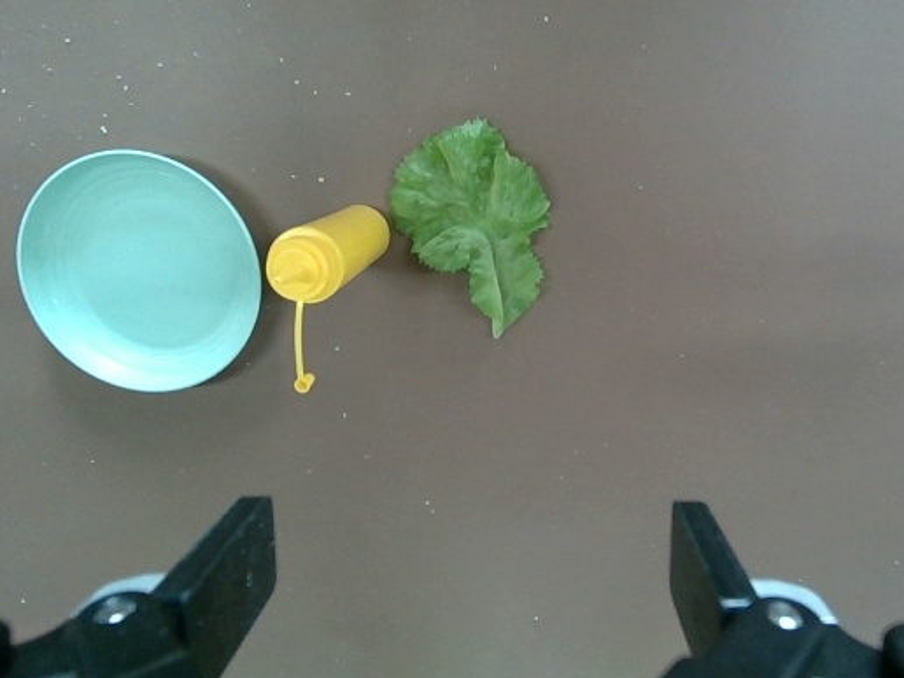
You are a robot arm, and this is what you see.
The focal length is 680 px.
If a pointer landed on the yellow sauce bottle at pixel (317, 256) when it was meant for the lettuce leaf, which direction would correct it, left or right? -> right
Suppose the yellow sauce bottle at pixel (317, 256) got nudged directly toward the lettuce leaf. Would it move to the left or right in the image? -> right
